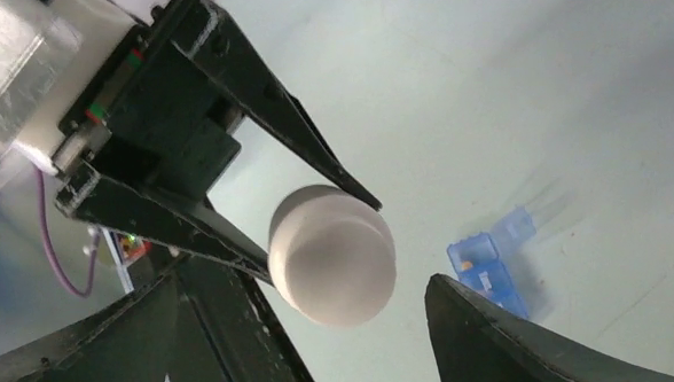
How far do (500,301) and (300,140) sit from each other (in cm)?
26.2

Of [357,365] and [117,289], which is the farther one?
[117,289]

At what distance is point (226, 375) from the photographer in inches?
18.50

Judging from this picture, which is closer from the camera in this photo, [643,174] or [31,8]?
[31,8]

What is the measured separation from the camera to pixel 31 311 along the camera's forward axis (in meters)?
0.603

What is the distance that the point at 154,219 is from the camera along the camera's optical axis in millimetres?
196

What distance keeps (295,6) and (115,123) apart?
555 millimetres

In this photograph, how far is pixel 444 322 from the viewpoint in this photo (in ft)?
0.444

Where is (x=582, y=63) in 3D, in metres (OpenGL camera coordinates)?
(0.236, 0.121, -0.499)

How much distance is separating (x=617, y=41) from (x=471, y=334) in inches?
19.05

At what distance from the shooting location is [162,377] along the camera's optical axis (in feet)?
0.430

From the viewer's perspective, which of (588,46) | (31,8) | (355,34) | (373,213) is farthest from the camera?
(355,34)

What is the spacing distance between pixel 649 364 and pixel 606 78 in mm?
260

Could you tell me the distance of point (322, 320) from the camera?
0.167 meters

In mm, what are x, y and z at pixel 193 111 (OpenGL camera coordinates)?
(-62, 34, -210)

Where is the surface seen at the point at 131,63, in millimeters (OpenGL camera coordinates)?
(-73, 45, -174)

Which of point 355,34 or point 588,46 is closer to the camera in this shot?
point 588,46

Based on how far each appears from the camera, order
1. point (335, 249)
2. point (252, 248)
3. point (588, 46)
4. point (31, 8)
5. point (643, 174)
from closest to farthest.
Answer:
point (31, 8), point (335, 249), point (252, 248), point (643, 174), point (588, 46)

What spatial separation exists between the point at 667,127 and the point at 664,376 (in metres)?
0.446

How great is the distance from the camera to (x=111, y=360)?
96mm

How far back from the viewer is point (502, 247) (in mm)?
442

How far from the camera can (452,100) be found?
0.530 metres

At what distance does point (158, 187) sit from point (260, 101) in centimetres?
6.7
